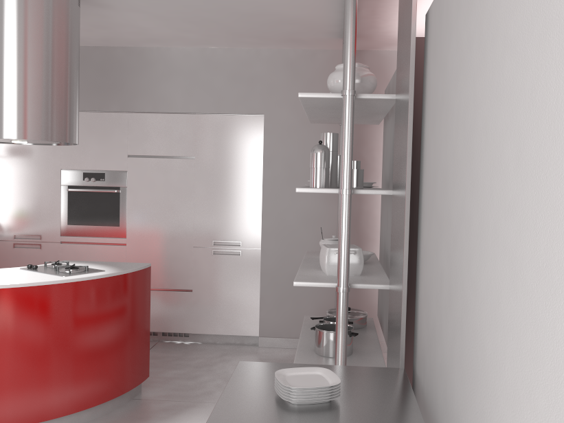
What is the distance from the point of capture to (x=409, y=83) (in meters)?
2.54

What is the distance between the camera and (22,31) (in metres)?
3.26

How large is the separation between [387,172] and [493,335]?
3055 mm

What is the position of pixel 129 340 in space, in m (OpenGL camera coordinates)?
(-0.97, -0.82, -3.92)

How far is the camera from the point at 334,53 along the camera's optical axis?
5.20 meters

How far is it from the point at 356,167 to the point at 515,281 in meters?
2.19

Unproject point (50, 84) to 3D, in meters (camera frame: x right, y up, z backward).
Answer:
(-1.26, 0.69, -3.36)

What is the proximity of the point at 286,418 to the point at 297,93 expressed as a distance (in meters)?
3.65

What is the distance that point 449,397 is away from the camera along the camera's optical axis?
185 centimetres

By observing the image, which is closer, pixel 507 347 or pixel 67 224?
pixel 507 347

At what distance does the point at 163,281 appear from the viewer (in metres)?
5.43

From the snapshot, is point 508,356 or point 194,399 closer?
point 508,356

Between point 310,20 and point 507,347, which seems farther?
point 310,20

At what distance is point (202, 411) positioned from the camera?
387 cm

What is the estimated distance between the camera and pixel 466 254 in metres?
1.66

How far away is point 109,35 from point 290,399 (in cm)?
376

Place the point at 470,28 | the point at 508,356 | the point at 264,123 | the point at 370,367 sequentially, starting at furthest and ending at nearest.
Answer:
the point at 264,123 > the point at 370,367 > the point at 470,28 > the point at 508,356

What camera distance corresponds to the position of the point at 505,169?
51.4 inches

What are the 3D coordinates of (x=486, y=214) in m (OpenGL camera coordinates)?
(0.49, -0.01, -1.45)

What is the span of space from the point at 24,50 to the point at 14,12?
7.8 inches

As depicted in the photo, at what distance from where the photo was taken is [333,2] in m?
3.83

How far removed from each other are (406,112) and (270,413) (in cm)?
136

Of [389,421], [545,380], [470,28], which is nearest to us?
[545,380]
